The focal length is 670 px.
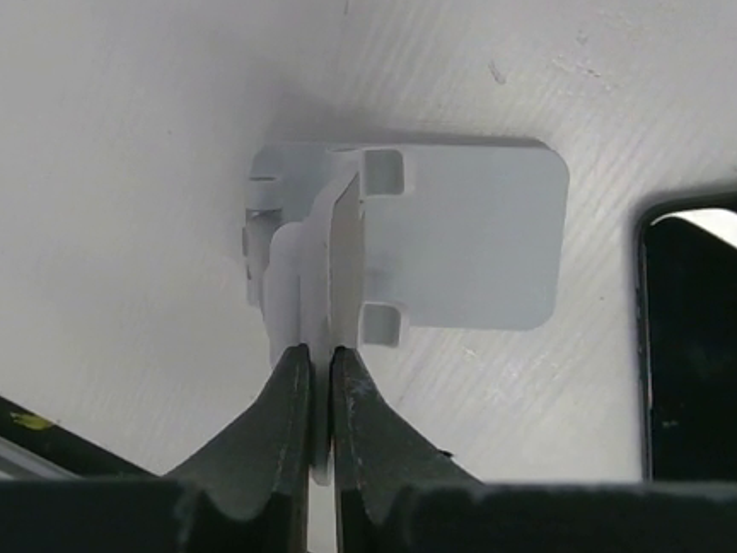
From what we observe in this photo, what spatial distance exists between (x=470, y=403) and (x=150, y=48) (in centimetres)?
18.4

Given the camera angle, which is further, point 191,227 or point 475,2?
point 191,227

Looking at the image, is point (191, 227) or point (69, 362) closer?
point (191, 227)

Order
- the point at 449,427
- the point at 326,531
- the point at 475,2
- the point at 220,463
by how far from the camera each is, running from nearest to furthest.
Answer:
the point at 220,463, the point at 475,2, the point at 449,427, the point at 326,531

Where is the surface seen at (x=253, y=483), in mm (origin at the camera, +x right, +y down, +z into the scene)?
(-13, 23, 75)

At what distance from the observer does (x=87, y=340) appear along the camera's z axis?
0.28m

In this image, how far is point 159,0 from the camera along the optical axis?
23.5 centimetres

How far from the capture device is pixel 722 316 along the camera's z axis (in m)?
0.25

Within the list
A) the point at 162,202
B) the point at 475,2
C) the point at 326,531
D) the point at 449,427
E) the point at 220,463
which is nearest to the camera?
the point at 220,463

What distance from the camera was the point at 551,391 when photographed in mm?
271

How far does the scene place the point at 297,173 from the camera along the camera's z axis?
234mm

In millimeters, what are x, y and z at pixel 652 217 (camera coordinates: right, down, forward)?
(100, -21, 241)

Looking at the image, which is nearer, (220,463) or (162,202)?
(220,463)

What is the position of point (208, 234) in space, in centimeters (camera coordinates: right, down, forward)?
(-6.3, -1.6, 26.1)

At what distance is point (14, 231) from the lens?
0.875 ft

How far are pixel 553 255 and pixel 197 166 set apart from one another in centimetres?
13.7

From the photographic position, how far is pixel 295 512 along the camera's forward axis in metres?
0.08

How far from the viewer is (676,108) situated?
23.4 centimetres

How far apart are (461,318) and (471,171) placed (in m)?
0.06

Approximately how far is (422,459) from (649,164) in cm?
19.1

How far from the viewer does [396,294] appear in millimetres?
250

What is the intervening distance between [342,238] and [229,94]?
0.10 meters

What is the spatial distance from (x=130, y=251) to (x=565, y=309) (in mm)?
173
